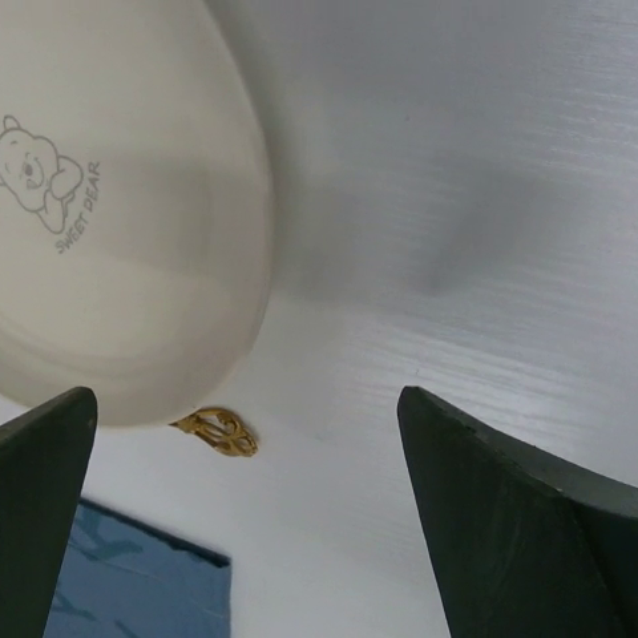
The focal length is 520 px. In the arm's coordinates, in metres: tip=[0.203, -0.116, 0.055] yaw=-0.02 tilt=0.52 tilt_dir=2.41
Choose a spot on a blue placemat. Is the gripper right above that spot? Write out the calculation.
Blue placemat: pixel (133, 581)
Spot straight below the gripper: (298, 319)
Error right in the image ~ -0.097 m
Error up in the image ~ -0.216 m
Image right, in the arm's axes = (cos(yaw), sin(yaw)) = (cos(-0.02), sin(-0.02)) = (1.000, -0.020)
Image up, in the arm's axes = (-sin(yaw), cos(yaw)) = (0.020, 1.000)
Move = error right * image right + error up * image up = -0.097 * (1.000, -0.020) + (-0.216) * (0.020, 1.000) = (-0.101, -0.214) m
New position = tip + move = (0.203, -0.116) + (-0.101, -0.214) = (0.102, -0.330) m
Distance to move = sqrt((-0.101)**2 + (-0.214)**2) = 0.237 m
Lined up (within 0.02 m)? 0.237 >= 0.02, so no
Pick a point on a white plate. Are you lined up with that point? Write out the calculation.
White plate: pixel (53, 192)
Spot straight below the gripper: (298, 319)
Error right in the image ~ -0.095 m
Error up in the image ~ 0.036 m
Image right, in the arm's axes = (cos(yaw), sin(yaw)) = (cos(-0.02), sin(-0.02)) = (1.000, -0.020)
Image up, in the arm's axes = (-sin(yaw), cos(yaw)) = (0.020, 1.000)
Move = error right * image right + error up * image up = -0.095 * (1.000, -0.020) + 0.036 * (0.020, 1.000) = (-0.094, 0.038) m
New position = tip + move = (0.203, -0.116) + (-0.094, 0.038) = (0.109, -0.078) m
Distance to move = sqrt((-0.094)**2 + 0.038**2) = 0.101 m
Lined up (within 0.02 m)? 0.101 >= 0.02, so no
